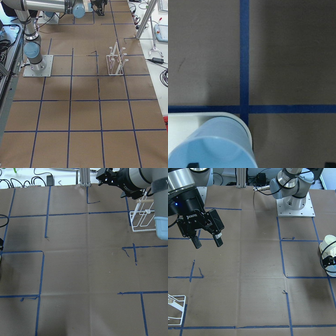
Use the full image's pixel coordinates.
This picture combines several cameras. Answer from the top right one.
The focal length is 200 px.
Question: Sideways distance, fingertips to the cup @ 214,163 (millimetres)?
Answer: My estimate is 52 mm to the left.

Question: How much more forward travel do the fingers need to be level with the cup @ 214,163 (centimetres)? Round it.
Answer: The cup @ 214,163 is 7 cm ahead.

